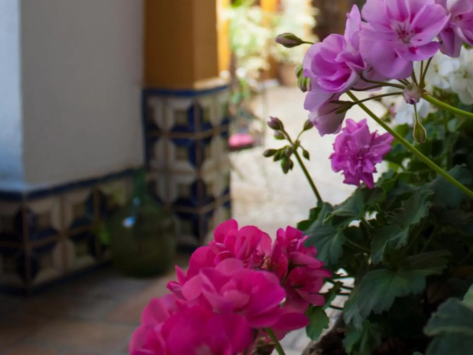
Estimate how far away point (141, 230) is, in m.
2.60
